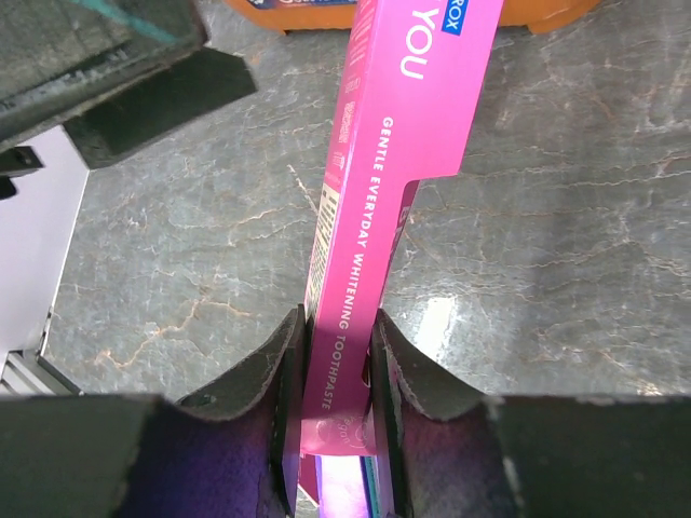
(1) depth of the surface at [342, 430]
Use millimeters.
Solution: Maybe 139 mm.
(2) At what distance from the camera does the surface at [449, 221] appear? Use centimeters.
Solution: Somewhere near 32.1 cm.
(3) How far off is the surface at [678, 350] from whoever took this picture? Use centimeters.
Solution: The surface at [678, 350] sits about 24.4 cm away.
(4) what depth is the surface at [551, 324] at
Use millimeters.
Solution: It's roughly 279 mm from the lens.
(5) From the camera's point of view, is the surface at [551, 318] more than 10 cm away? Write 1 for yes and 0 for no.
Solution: 1
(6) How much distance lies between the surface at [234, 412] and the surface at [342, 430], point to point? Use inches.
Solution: Looks like 3.3 in.
